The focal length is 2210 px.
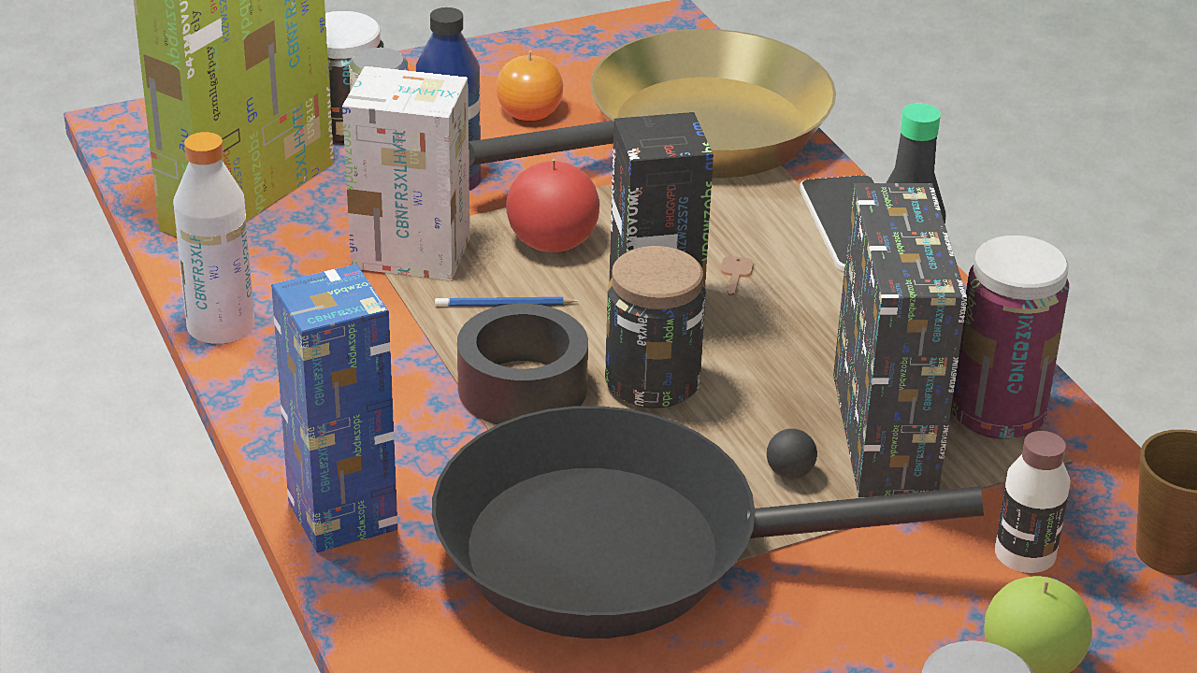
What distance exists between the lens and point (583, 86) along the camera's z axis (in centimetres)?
224.2

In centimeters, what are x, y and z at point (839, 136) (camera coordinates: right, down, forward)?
(42.6, -35.5, 390.6)

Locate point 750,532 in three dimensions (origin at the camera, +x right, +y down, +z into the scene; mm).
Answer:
(111, 143, 1615)

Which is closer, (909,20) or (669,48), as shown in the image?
(669,48)

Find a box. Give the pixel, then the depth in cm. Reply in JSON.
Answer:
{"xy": [898, 338], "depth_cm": 163.0}

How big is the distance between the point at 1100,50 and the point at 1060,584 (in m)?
2.806

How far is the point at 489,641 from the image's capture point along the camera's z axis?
158.4 cm

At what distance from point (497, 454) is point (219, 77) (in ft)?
1.494

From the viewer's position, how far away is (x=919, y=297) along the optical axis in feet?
5.281

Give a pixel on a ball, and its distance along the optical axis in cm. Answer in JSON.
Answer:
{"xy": [791, 453], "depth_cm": 171.1}

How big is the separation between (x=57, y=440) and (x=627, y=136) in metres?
1.596

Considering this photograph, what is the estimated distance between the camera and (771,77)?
7.321 feet

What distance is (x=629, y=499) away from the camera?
170.6 cm

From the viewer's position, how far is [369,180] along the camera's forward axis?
6.245 ft

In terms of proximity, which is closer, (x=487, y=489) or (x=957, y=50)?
(x=487, y=489)

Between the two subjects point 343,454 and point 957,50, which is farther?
point 957,50

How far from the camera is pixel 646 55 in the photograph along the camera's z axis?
87.83 inches

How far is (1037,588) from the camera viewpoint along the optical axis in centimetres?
154.0

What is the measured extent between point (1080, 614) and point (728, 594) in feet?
0.844
